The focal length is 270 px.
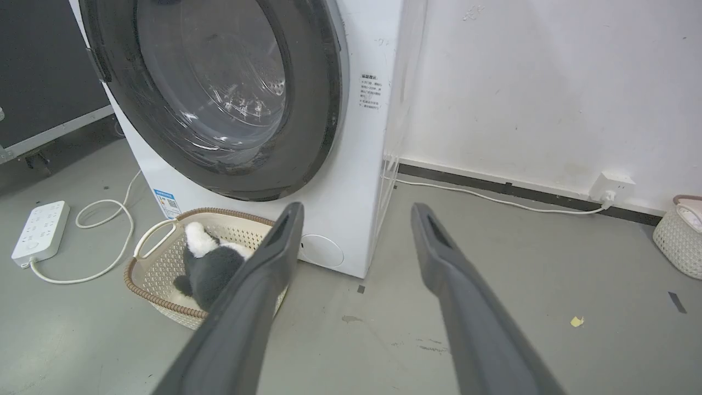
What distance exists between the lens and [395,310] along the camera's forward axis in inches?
24.41

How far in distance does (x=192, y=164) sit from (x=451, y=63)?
0.74 metres

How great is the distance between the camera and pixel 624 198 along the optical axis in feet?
2.68

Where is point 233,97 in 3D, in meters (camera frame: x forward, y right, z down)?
(0.522, -0.228, -0.191)

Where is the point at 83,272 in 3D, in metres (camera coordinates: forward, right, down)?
(0.658, -0.680, 0.198)

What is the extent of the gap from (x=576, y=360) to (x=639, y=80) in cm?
71.9

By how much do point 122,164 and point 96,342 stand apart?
78.3 cm

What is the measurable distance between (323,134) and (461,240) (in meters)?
0.59

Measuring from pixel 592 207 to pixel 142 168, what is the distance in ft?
4.44

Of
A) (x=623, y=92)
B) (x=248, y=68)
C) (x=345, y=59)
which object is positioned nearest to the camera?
(x=345, y=59)

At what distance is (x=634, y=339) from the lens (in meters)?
0.57

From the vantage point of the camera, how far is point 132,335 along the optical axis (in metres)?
0.55

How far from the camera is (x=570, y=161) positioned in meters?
0.84

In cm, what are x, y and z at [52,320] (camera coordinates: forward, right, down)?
(55.7, -66.0, 27.8)

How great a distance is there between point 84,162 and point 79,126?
0.15 metres

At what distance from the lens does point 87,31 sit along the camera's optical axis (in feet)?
1.39

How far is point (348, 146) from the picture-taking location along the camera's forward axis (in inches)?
17.39

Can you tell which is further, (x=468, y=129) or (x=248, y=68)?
(x=468, y=129)

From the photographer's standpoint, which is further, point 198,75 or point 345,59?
point 198,75

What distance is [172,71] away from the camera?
0.51 m

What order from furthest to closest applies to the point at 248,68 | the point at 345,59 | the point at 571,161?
the point at 571,161 → the point at 248,68 → the point at 345,59

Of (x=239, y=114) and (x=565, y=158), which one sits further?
(x=565, y=158)

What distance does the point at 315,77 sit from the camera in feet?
1.16
